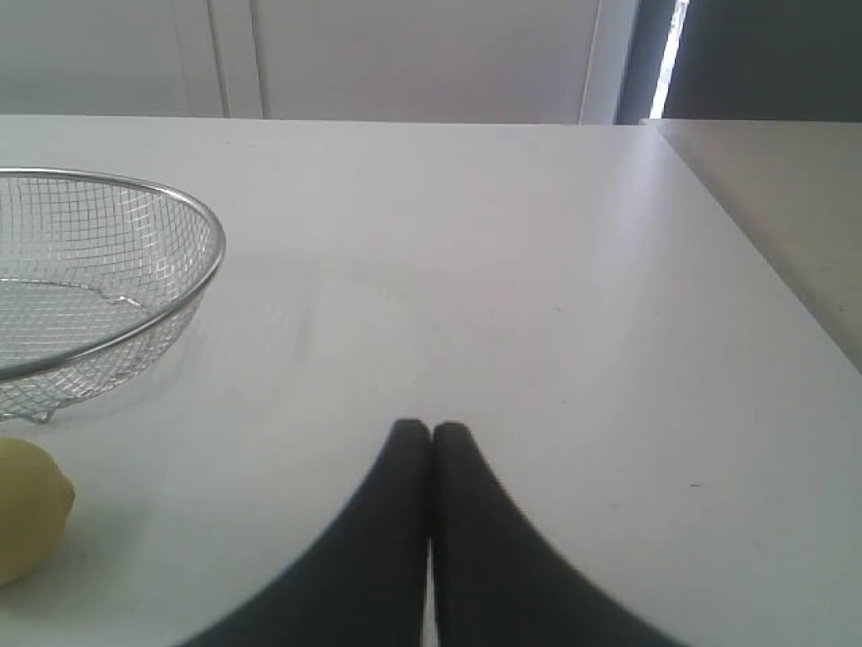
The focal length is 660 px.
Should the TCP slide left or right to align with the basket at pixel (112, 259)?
Left.
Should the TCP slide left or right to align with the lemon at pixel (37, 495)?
Left.
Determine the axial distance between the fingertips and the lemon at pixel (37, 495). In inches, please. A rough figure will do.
About 5 inches.
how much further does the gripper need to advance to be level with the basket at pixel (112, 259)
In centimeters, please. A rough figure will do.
About 34 centimeters.
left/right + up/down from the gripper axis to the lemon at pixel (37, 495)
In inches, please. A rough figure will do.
Left: 6 inches, down: 4 inches.
